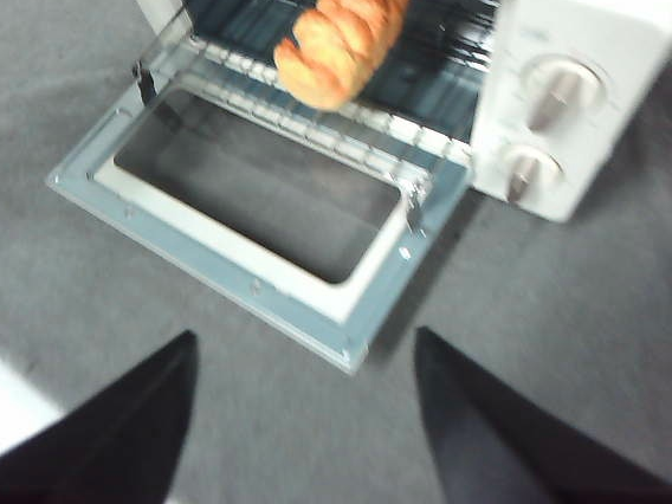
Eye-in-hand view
[request] offset fingertips→the bread at (x=344, y=37), gripper frame, all three axes
Give it in centimetres. Roughly is fine. Just the number. Positive means left and up and forward.
[reply] -3, 6, 25
